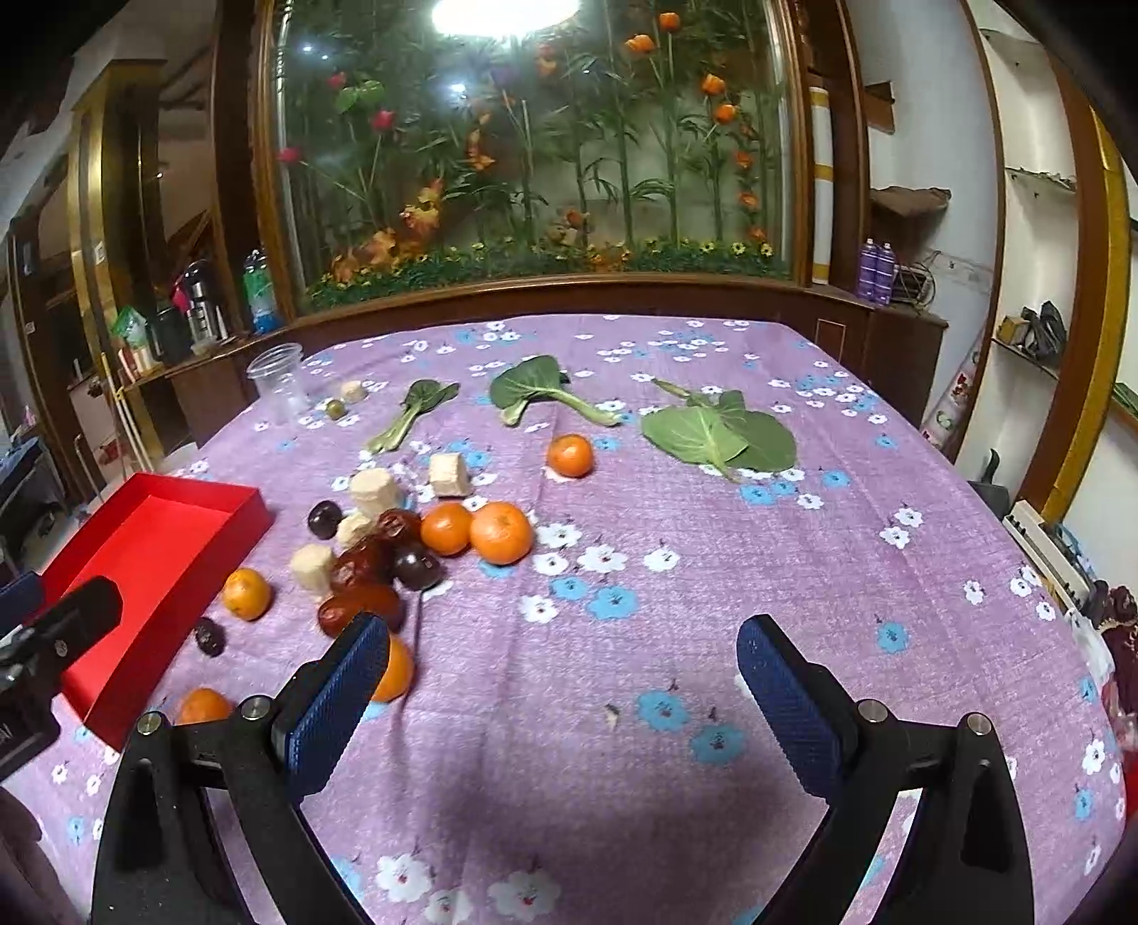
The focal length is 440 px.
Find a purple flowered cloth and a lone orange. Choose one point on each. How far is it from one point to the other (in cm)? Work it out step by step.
Purple flowered cloth: pixel (712, 570), depth ~ 24.2 cm
Lone orange: pixel (570, 456), depth ~ 31.1 cm
Difference in the image plane ~ 10.9 cm
Depth difference = 31.1 - 24.2 = 6.9 cm
Distance = sqrt(difference in the image plane**2 + depth difference**2) = sqrt(10.9**2 + 6.9**2) = 12.9 cm
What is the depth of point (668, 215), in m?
1.197
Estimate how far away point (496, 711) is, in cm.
17.8
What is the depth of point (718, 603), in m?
0.222
